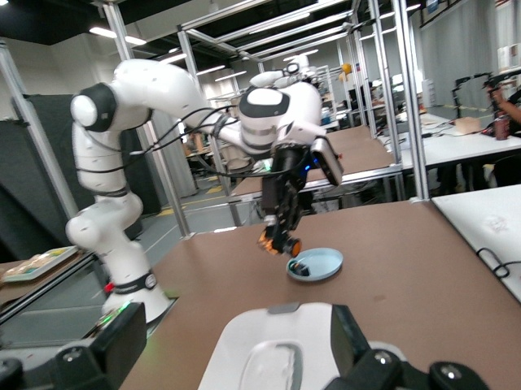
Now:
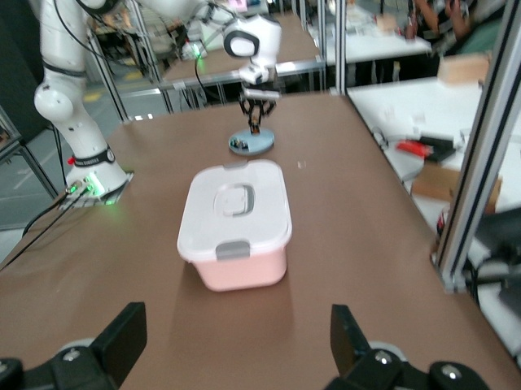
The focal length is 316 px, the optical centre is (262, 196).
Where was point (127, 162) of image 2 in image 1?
[175, 284]
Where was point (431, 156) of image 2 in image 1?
out of view
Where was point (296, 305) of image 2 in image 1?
out of view
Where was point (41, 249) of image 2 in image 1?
out of view
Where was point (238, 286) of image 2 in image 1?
out of view
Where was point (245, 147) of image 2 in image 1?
[305, 272]
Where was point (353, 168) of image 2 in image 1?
[459, 309]
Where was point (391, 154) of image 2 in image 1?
[515, 285]
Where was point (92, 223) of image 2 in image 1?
hidden
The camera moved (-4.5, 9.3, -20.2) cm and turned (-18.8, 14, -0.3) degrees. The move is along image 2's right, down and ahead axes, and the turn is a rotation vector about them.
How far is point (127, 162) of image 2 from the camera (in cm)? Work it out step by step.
Same point in image 1: (175, 284)
Lens distortion: small
Without the rotation = (175, 284) rotated by (18.8, -14, 0.3) degrees = (89, 180)
Shift in x = 89 - 127 = -38 px
Pixels from centre = 89 - 262 = -173 px
Depth = (focal length × move right - pixels from centre × move ahead) / shift = (316 × (-4.5) - (-173) × (-20.2)) / (-38) = (-1422 - 3494.6) / (-38) = -4916.6 / (-38) = 129.4 cm
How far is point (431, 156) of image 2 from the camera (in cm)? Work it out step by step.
Same point in image 1: out of view, so can't triangulate
Depth ≈ 101.7 cm
